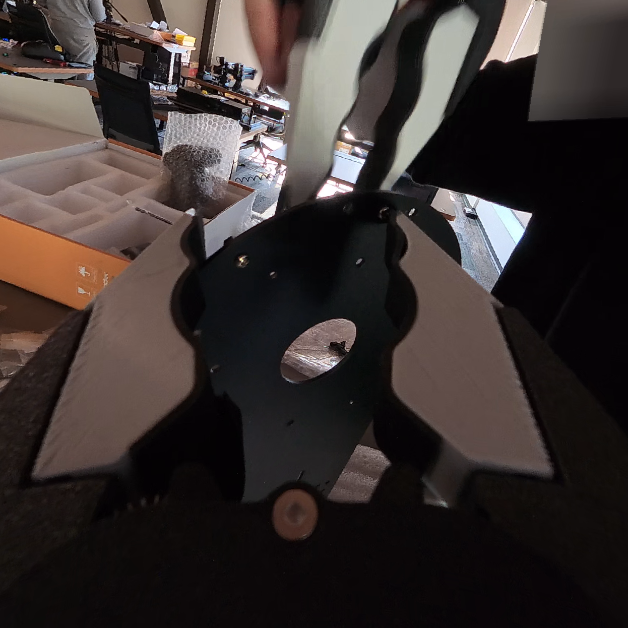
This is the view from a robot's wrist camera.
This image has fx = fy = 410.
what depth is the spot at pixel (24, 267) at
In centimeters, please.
43.4 cm, roughly.
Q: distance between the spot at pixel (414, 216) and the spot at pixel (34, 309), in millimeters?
I'd say 444 mm.
